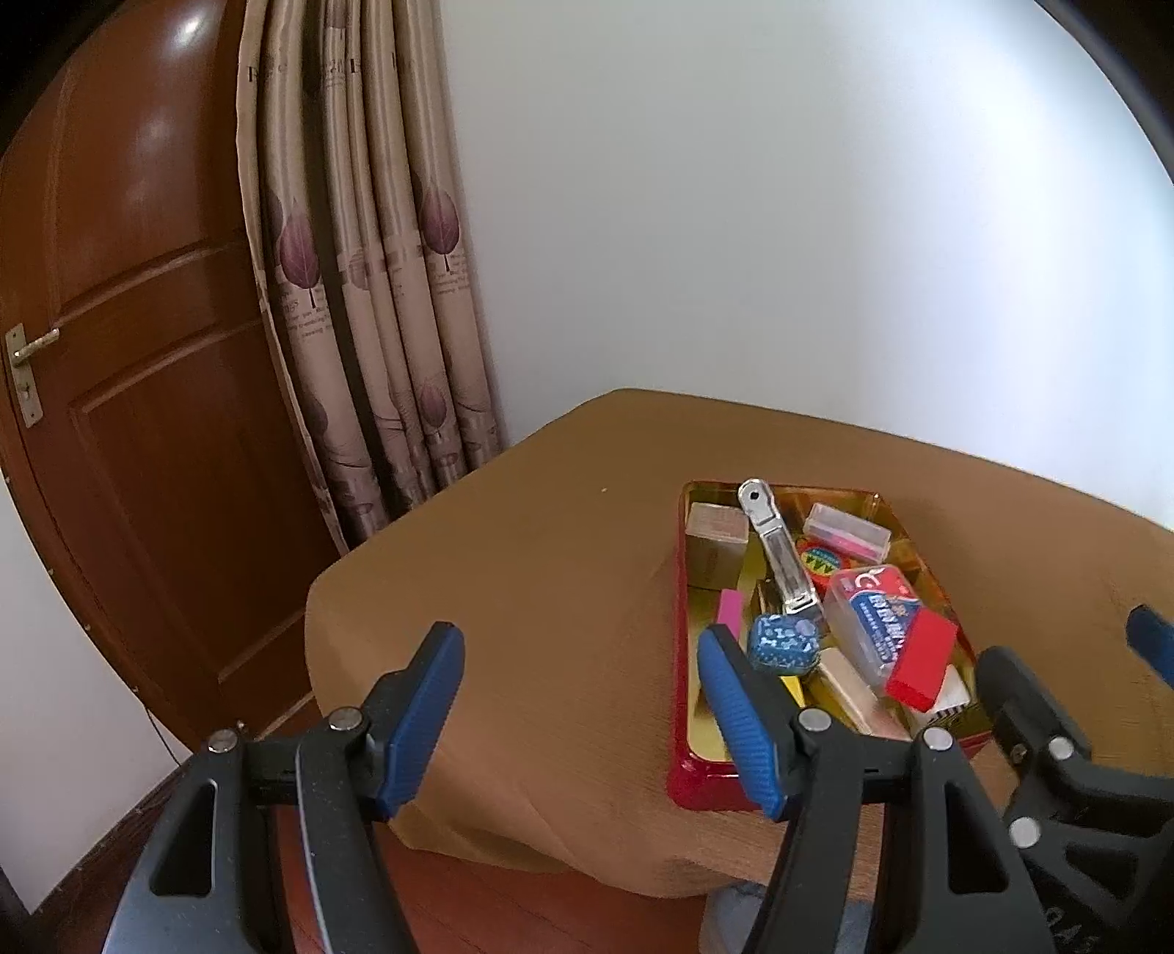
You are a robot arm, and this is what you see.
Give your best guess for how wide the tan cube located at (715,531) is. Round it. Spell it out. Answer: Four centimetres
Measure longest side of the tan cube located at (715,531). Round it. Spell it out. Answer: Five centimetres
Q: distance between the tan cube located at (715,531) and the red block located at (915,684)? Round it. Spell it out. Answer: Fourteen centimetres
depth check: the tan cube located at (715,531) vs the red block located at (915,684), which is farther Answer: The tan cube
